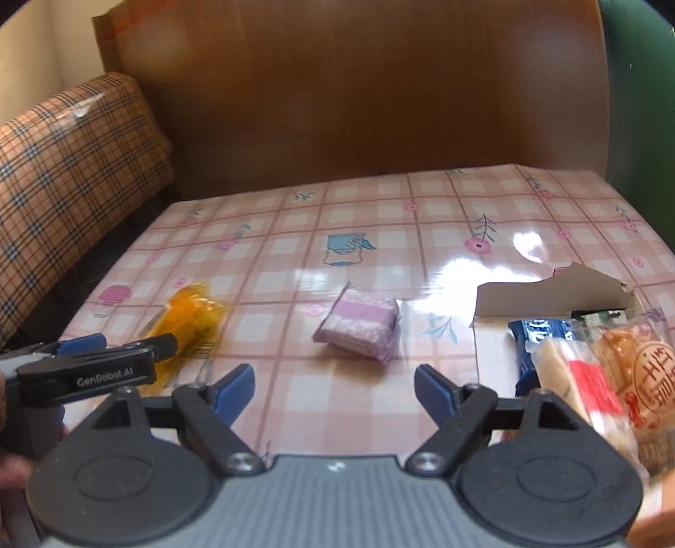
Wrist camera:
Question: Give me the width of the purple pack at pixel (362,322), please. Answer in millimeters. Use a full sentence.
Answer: The purple pack at pixel (362,322) has a width of 57 mm.

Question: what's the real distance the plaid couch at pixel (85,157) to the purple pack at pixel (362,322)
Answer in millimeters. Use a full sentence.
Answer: The real-world distance between the plaid couch at pixel (85,157) and the purple pack at pixel (362,322) is approximately 921 mm.

